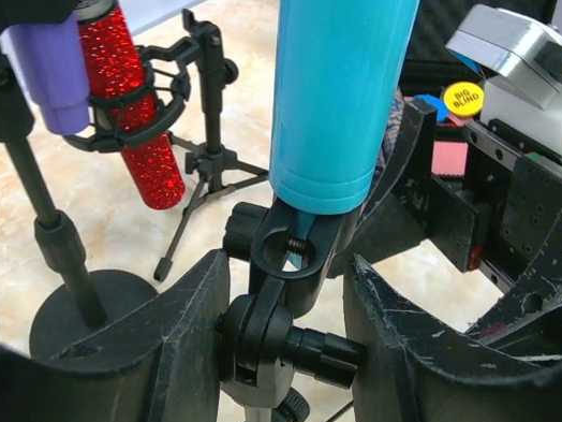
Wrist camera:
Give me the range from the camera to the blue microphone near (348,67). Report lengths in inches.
4.2
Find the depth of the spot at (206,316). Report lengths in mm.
102
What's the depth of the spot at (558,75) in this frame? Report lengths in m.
0.185
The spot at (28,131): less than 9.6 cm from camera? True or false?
False.
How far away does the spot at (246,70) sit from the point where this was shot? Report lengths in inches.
25.9
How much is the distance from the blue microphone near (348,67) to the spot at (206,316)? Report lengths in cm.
6.5
